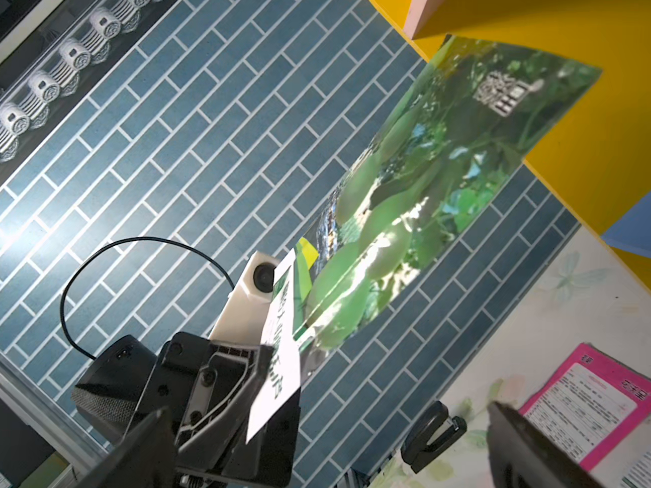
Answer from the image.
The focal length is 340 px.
in-plane offset from the tool axis to the held bag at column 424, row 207: Right by 3cm, then up by 4cm.
axial distance tip to the held bag: 4cm.
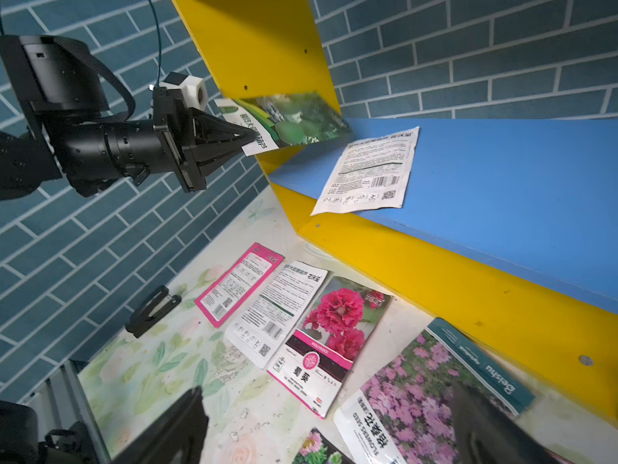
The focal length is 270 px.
in-plane offset from the tool axis to the white seed bag at column 373, row 172: Right by 7cm, then up by 1cm.
axial distance tip to the green seed bag at column 291, row 119: 32cm.
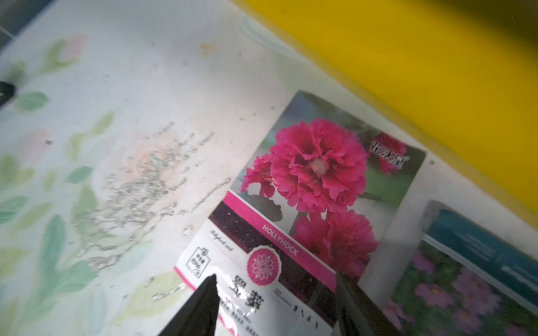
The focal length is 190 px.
in-plane offset from the tool axis to the hollyhock seed bag at column 314, row 186: Right by 3cm, then up by 1cm.
axial distance tip to the hollyhock seed bag at column 314, row 186: 6cm.
